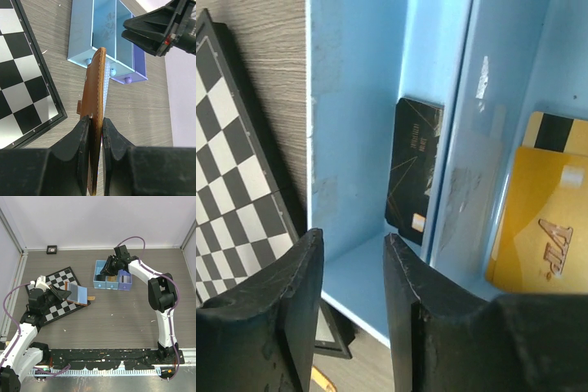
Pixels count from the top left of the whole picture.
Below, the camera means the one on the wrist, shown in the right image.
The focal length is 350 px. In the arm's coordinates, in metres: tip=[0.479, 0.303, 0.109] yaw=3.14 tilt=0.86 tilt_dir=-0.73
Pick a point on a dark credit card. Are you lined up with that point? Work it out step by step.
Dark credit card: pixel (413, 167)
Where the gripper would land if lowered straight down: (447, 189)
Offset right in the image ≈ -0.024 m
Offset up in the image ≈ 0.009 m
Image right, in the arm's axes = (cos(yaw), sin(yaw)) = (cos(3.14), sin(3.14)) = (-1.000, 0.002)
Image up, in the arm's axes = (-sin(yaw), cos(yaw)) = (-0.002, -1.000)
Move = offset right * image right + offset up * image up = -0.024 * (-1.000, 0.002) + 0.009 * (-0.002, -1.000) = (0.024, -0.009) m
Goal = tip + move = (0.479, 0.303) + (0.024, -0.009) = (0.503, 0.294) m
Distance to move = sqrt(0.024^2 + (-0.009)^2) = 0.026 m
Lined up (within 0.02 m)? 0.026 >= 0.02, so no
